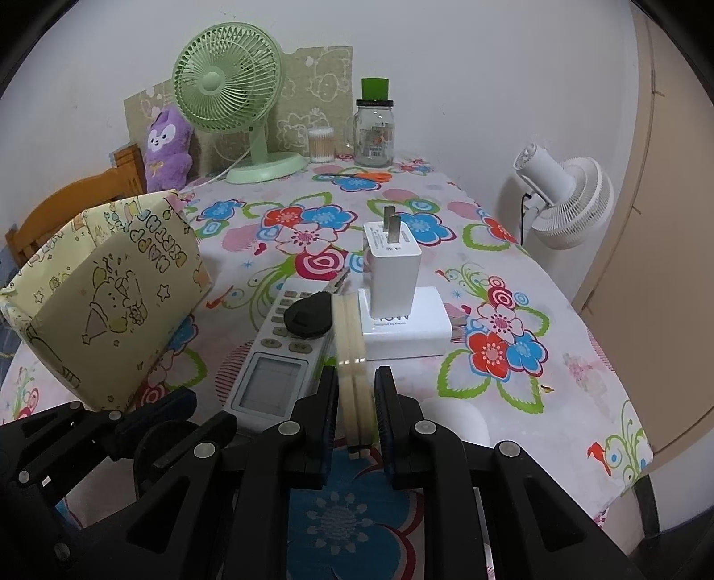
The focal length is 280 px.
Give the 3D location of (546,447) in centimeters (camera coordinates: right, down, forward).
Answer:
(11.5, 8.5, 11.8)

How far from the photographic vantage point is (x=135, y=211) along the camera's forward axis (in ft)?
0.58

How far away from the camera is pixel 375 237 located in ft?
0.48

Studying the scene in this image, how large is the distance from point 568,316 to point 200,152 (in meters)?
0.77

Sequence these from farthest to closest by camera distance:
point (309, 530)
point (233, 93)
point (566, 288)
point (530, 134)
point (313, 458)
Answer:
point (566, 288) → point (530, 134) → point (233, 93) → point (309, 530) → point (313, 458)

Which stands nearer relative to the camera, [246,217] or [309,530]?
[309,530]

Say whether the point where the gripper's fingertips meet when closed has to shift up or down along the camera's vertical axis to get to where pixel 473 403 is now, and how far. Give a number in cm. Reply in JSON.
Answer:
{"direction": "down", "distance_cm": 2.2}

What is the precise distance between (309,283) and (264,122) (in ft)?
1.39

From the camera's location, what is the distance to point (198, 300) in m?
0.21

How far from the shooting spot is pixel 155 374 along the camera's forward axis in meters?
0.16

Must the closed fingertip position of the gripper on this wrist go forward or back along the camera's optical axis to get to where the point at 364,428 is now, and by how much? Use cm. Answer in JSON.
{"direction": "back", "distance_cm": 4.1}

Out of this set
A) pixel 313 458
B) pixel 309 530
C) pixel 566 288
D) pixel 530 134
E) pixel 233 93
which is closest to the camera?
pixel 313 458

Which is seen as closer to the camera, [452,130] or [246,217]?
[246,217]

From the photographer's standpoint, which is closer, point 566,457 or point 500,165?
point 566,457

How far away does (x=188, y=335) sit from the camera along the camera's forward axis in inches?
7.27

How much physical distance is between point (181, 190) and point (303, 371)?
56.2 cm

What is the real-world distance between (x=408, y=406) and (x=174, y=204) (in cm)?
20.0

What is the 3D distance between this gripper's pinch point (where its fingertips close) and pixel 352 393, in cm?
3.6

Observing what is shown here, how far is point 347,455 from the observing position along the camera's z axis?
0.13 m

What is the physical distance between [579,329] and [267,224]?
352mm

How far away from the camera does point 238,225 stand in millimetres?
313

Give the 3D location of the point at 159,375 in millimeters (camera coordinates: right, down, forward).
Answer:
(-141, 51, 157)

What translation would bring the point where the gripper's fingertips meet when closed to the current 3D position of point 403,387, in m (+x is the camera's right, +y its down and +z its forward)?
(0.028, 0.012, 0.028)

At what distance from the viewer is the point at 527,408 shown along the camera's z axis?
0.14 metres

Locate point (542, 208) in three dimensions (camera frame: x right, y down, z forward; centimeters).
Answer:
(47.9, -24.7, 54.8)

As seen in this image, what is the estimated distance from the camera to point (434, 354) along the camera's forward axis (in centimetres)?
17.1
